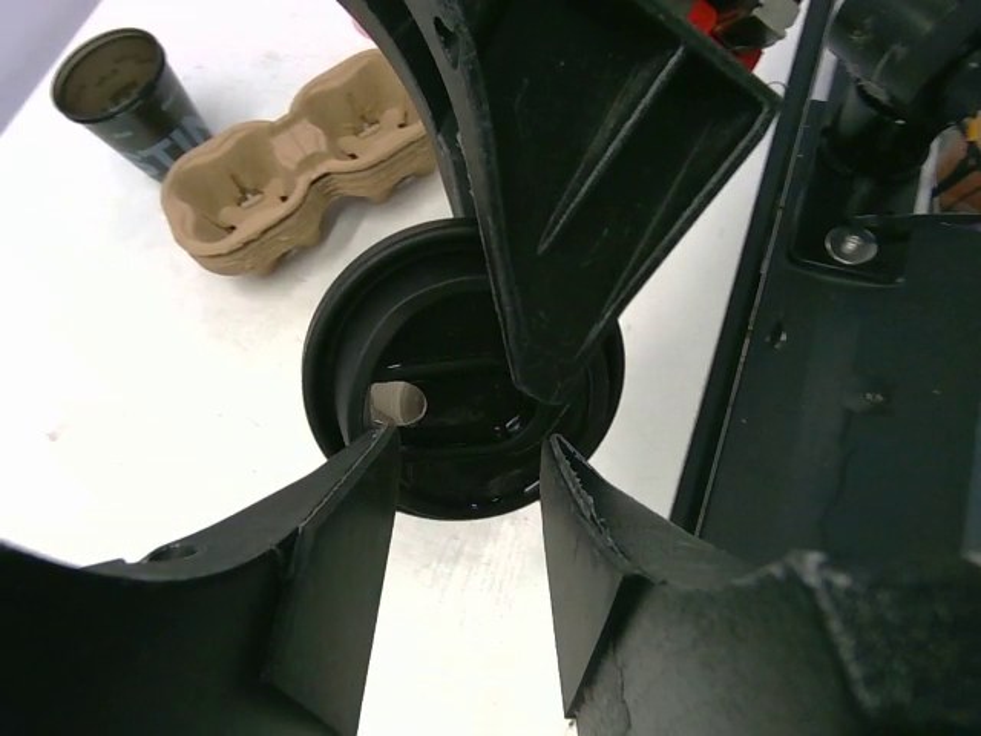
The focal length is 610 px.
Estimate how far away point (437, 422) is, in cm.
16.4
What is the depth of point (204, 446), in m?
0.43
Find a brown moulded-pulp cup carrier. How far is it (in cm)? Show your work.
Position in the image: (292, 154)
Edges: (263, 119), (324, 220)
Apparent size = sqrt((324 - 263)^2 + (220 - 119)^2) = 118 px
Physical size: about 9.0 cm
Distance from the camera = focal length * physical size / apparent size = 610 * 9.0 / 118 = 46.5 cm
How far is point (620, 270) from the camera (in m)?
0.14
